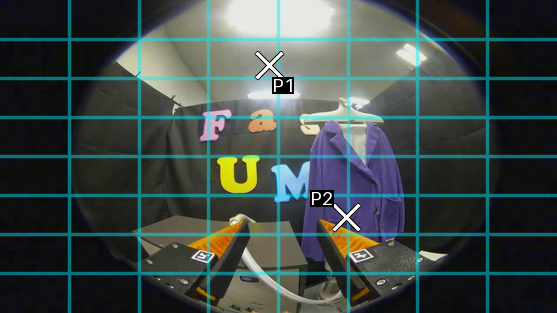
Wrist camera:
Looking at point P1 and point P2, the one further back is point P1.
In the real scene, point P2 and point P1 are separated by 262 centimetres, point to point.
